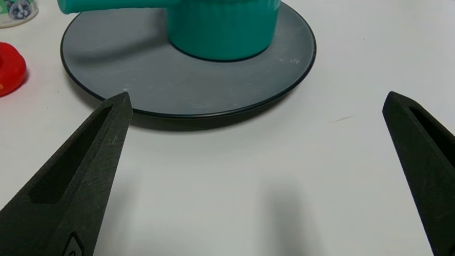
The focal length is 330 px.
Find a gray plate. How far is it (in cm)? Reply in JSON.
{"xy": [121, 57], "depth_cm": 29.1}
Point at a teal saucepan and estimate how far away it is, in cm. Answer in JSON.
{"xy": [226, 8], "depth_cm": 25.9}
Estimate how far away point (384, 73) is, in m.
0.31
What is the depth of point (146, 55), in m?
0.30
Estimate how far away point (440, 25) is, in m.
0.39
